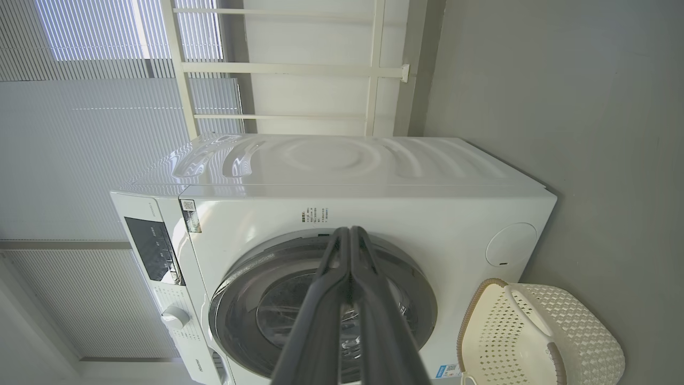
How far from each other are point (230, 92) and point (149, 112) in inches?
15.84

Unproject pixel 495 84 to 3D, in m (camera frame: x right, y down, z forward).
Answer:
(0.409, -0.288, 0.681)

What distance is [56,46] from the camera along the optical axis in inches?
40.13

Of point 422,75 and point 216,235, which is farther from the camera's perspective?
point 422,75

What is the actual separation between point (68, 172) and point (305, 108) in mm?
1217

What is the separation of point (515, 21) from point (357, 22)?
2.077 ft

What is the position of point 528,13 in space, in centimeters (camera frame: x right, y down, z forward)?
(41.4, -39.7, 55.3)

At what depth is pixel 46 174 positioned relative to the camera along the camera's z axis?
123.4cm

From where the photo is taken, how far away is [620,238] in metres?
0.370

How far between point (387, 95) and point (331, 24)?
37.8 centimetres

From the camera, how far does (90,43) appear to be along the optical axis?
103.1cm

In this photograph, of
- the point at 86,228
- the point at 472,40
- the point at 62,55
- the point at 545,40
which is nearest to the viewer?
the point at 545,40

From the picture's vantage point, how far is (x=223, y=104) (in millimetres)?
1122

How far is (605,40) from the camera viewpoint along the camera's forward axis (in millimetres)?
394

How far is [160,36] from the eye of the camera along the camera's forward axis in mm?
1044

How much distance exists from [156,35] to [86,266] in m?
1.395

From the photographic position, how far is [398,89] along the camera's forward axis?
1194mm

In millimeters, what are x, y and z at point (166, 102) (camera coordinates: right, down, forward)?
(-773, -403, 1149)

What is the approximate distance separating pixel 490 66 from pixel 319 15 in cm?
67.0

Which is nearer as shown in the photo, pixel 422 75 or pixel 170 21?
pixel 170 21

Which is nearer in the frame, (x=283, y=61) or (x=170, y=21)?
(x=170, y=21)

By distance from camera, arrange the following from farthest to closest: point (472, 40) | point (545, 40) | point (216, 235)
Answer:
1. point (472, 40)
2. point (545, 40)
3. point (216, 235)

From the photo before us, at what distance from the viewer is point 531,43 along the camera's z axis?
1.813 ft
